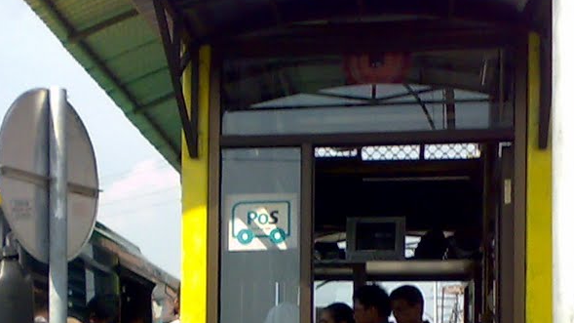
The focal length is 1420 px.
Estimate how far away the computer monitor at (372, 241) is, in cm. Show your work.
Endpoints: (346, 238), (405, 238)
True size ≈ 39.5 cm
Size in the image = 405 - 346 = 59 px
Distance from the camera = focal length · true size / size in the image = 1420 · 39.5 / 59 = 950.7 cm
